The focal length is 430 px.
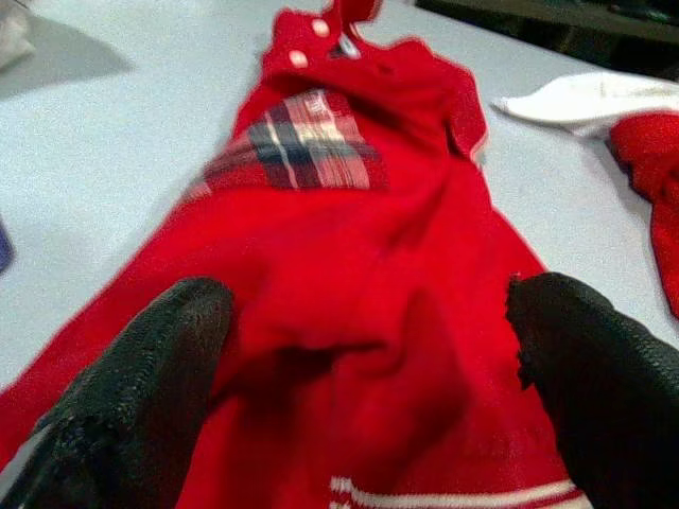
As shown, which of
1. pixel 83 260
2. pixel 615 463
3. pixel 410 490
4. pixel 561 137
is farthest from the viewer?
pixel 561 137

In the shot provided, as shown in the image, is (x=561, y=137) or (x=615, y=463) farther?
(x=561, y=137)

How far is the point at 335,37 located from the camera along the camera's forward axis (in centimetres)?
31.7

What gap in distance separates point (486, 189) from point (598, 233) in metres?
0.086

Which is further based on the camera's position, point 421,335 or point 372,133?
point 372,133

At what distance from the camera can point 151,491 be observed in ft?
0.206

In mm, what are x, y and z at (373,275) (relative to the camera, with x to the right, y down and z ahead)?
(12, 6, 126)

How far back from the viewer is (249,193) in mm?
171

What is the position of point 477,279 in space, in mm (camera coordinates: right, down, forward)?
(65, 12, 192)

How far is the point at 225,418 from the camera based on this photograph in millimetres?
115

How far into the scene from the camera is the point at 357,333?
0.379ft

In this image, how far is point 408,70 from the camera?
0.222m

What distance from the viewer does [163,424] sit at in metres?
0.066

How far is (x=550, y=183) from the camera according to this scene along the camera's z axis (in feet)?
1.007

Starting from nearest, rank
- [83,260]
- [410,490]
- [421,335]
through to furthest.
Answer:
[410,490]
[421,335]
[83,260]

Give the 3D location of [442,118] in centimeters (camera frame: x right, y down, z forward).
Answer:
(6.1, -7.5, 23.5)

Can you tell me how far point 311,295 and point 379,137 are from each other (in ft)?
0.437

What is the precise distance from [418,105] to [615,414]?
18.8 centimetres

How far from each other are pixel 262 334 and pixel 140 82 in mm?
271

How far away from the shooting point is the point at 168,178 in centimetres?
23.6

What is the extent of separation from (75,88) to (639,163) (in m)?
0.403

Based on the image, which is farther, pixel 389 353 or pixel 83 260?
pixel 83 260

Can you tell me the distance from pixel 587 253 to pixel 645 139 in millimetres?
138
